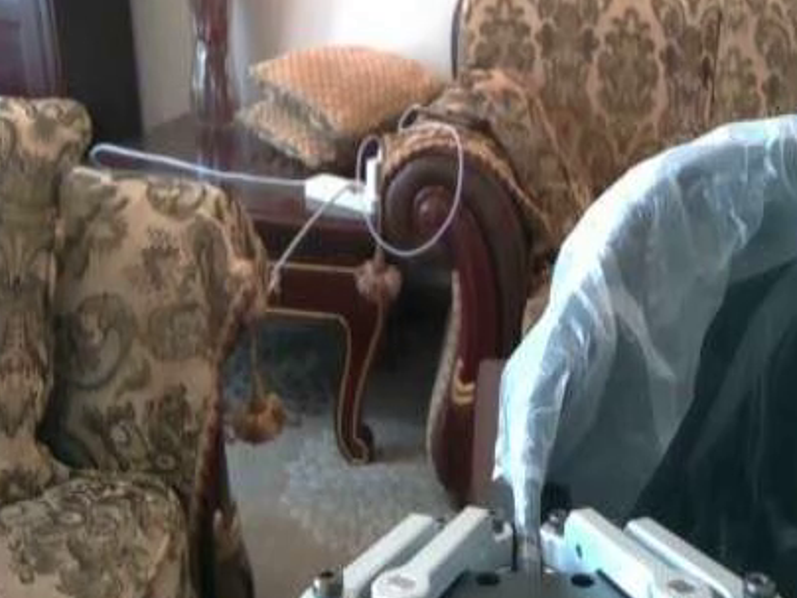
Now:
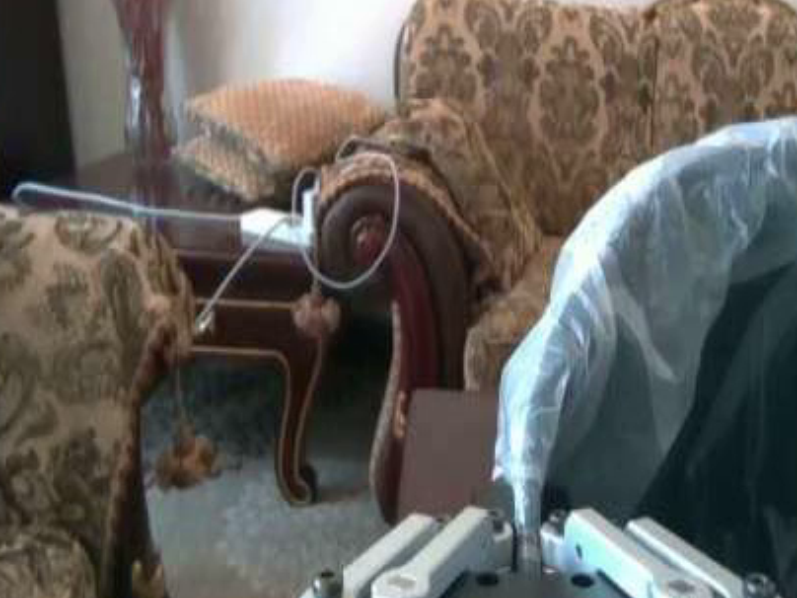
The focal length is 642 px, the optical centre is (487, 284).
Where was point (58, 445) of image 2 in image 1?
[152, 398]
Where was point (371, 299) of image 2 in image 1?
[433, 267]
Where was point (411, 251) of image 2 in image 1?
[472, 221]
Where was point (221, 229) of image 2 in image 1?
[285, 194]
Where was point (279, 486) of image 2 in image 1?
[338, 445]
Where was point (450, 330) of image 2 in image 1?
[509, 300]
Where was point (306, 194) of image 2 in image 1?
[370, 162]
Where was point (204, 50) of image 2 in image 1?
[266, 15]
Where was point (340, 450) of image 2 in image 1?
[399, 413]
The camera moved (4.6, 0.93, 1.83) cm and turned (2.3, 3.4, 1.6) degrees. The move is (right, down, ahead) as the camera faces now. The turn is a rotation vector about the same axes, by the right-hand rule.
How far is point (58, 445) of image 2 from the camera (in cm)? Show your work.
Same point in image 1: (152, 398)
Lens distortion: small, but non-square pixels can throw off triangulation
Estimated depth ≈ 78.4 cm
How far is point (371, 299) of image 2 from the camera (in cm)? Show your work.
Same point in image 1: (433, 267)
Lens distortion: small
With the camera's turn undone = (433, 267) rotated by (-2.3, -3.4, -1.6) degrees = (394, 295)
Shift in x = 394 − 371 = 23 px
Pixels from centre = 394 − 487 = -93 px
Depth = (focal length × move right − pixels from centre × move ahead) / shift = (642 × 4.6 − (-93) × 1.83) / 23 = (2953.2 − (-170.19)) / 23 = 3123.39 / 23 = 135.8 cm
